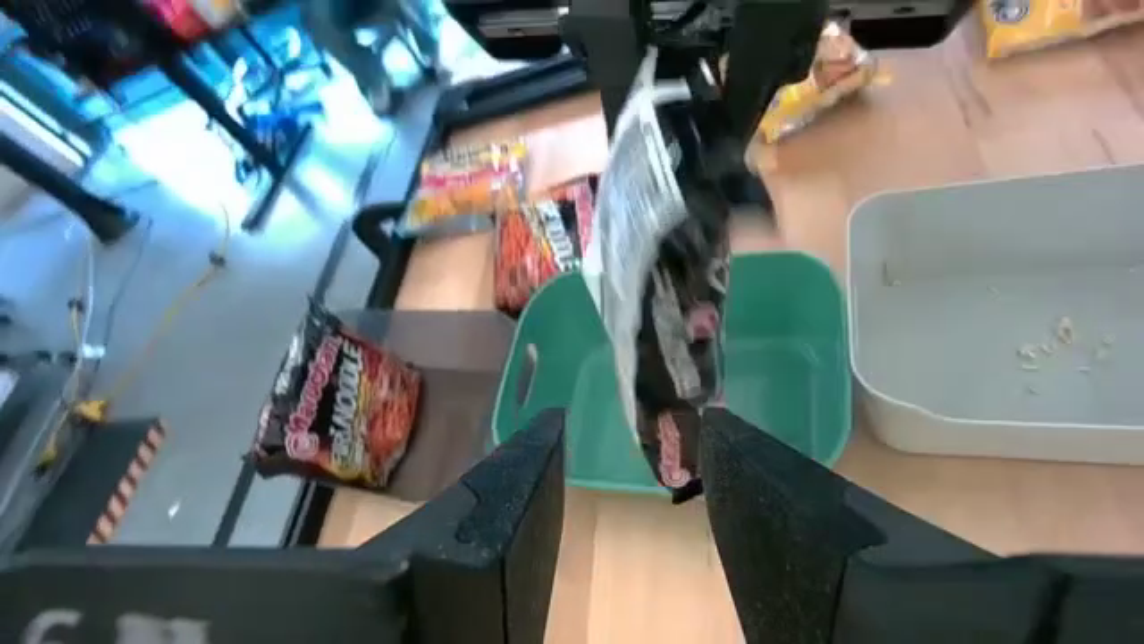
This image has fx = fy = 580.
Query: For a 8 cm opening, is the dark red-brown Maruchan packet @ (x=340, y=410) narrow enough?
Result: no
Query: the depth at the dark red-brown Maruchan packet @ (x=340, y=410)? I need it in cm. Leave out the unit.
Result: 43.7
